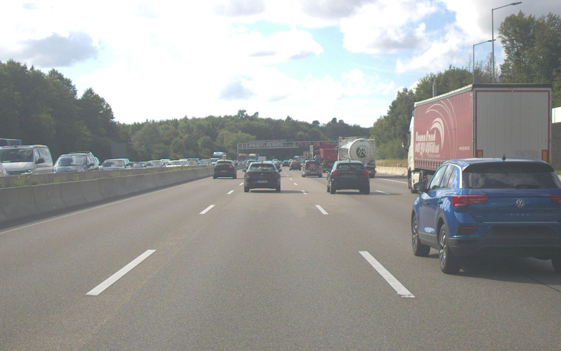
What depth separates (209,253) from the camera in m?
17.0

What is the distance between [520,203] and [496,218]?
1.06ft

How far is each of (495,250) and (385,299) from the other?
1.53m

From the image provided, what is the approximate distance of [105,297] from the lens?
1166cm

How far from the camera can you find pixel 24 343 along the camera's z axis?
880 centimetres

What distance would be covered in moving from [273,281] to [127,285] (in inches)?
72.2

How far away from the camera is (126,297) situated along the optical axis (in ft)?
37.1

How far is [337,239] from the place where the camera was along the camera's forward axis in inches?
785

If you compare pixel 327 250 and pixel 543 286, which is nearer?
pixel 543 286

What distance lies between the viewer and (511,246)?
39.3 feet

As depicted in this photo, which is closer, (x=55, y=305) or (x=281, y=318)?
(x=281, y=318)

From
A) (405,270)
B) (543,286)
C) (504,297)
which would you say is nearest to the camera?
(504,297)

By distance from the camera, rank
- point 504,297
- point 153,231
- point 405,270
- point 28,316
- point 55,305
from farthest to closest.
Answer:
point 153,231 > point 405,270 > point 504,297 > point 55,305 > point 28,316

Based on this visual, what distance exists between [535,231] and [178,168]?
56824mm

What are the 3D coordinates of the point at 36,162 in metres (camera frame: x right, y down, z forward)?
(-9.39, -0.48, 40.37)

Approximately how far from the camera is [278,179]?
47.8m

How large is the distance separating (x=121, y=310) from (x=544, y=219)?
492cm

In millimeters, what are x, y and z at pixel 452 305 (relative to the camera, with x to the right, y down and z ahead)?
(1798, 1350, 10962)

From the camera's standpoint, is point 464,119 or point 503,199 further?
point 464,119

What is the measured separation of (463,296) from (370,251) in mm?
5469

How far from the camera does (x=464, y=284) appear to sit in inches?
492

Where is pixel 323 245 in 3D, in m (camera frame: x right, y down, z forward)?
(0.77, 1.25, 18.78)

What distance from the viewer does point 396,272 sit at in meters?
14.2
